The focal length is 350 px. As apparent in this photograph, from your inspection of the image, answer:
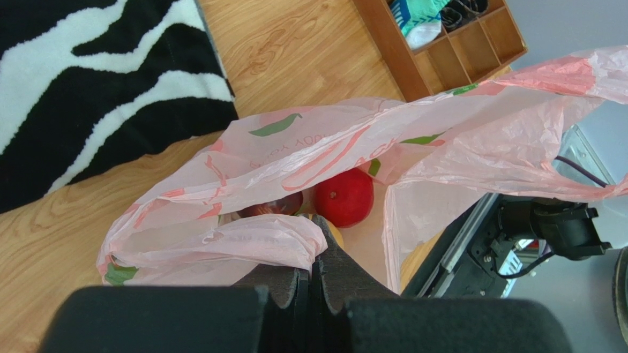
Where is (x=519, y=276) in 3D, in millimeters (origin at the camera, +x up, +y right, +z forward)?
(-167, 343, 576)

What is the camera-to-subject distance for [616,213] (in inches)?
16.65

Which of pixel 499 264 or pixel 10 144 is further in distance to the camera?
pixel 499 264

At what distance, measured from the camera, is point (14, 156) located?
30.1 centimetres

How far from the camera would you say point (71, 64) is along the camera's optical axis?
31.7cm

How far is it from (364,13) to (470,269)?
425mm

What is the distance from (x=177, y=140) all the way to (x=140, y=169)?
1.99 inches

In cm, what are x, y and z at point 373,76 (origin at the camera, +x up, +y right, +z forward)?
(14.9, 8.8, 51.9)

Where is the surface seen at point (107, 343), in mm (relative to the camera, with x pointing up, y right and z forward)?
(-15, -18, 30)

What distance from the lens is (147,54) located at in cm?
36.5

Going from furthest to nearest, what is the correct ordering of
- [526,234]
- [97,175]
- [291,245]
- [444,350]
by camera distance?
[526,234] → [97,175] → [291,245] → [444,350]

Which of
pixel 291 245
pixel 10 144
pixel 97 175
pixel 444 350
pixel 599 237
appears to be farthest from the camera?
pixel 599 237

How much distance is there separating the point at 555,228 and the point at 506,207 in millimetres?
99

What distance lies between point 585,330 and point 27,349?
2.778 feet

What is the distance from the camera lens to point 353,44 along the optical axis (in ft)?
1.680

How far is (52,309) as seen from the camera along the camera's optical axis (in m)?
0.323

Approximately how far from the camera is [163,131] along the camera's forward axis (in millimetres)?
361

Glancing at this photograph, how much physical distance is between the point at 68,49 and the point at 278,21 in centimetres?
24.9

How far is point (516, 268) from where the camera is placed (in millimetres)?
588

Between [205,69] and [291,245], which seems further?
[205,69]

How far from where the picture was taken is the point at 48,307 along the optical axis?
322 mm

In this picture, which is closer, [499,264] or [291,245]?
[291,245]

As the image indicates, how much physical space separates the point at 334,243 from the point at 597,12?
72.7cm
